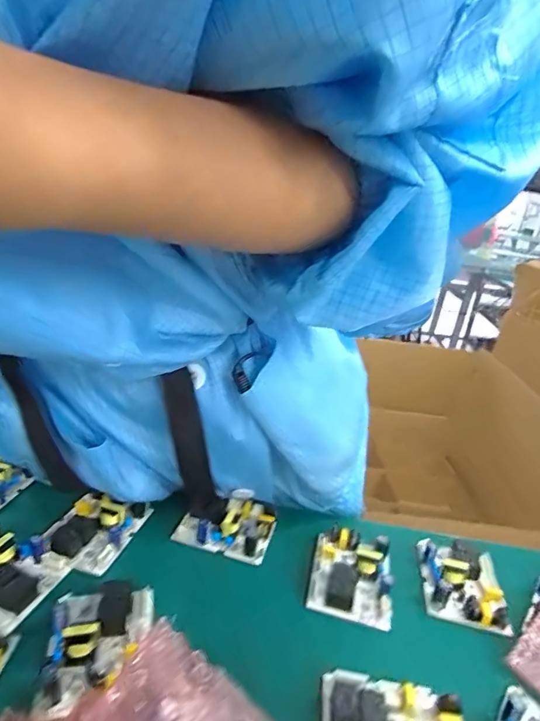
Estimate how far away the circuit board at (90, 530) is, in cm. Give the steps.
Edges: (144, 504), (83, 573)
Actual span ≈ 7.7 cm
Span in the image = √((144 − 83)² + (573 − 504)²) = 92 px
Focal length ≈ 440 px
Distance = focal length × actual span / span in the image = 440 × 7.7 / 92 = 36.8 cm
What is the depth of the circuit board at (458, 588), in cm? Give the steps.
Edges: (416, 543), (513, 635)
Actual span ≈ 11.1 cm
Span in the image = √((513 − 416)² + (635 − 543)²) = 134 px
Distance = focal length × actual span / span in the image = 440 × 11.1 / 134 = 36.4 cm
